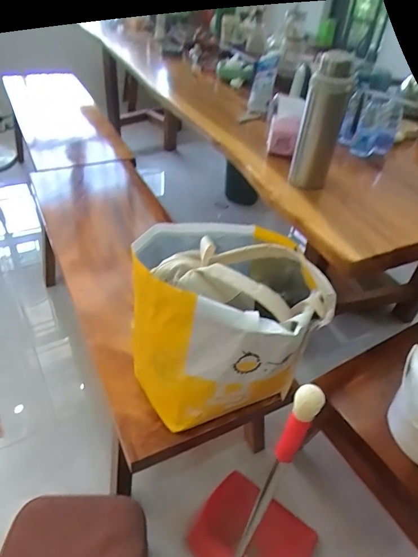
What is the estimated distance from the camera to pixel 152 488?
1.077 m

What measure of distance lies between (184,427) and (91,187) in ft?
4.084

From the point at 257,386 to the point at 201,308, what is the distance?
208 mm

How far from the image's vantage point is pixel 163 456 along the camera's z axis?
788 mm

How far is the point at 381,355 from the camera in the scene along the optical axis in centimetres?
95.0

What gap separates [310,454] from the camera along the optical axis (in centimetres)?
121.2

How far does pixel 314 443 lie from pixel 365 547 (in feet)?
0.915

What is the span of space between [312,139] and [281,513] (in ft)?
2.983

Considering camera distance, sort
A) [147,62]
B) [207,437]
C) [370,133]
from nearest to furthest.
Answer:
[207,437] → [370,133] → [147,62]

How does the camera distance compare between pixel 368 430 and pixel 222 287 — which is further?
pixel 368 430

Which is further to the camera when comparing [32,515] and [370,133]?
[370,133]

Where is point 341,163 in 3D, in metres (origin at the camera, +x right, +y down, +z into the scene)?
(0.381, -0.332, 1.159)

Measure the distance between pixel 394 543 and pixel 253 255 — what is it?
86.8cm

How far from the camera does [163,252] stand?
831 mm

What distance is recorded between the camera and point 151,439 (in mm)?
794

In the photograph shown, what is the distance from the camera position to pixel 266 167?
1.075m

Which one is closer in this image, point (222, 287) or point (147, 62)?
point (222, 287)

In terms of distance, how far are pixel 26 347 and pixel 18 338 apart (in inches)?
1.92

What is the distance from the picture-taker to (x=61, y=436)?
147.6 centimetres

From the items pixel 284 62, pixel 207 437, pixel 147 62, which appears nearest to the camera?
pixel 207 437

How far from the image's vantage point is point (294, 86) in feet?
4.327

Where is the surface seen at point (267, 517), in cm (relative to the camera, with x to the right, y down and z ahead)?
(14.8, 60.2, 101.2)

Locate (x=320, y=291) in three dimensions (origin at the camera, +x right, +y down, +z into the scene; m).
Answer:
(0.200, 0.023, 0.719)
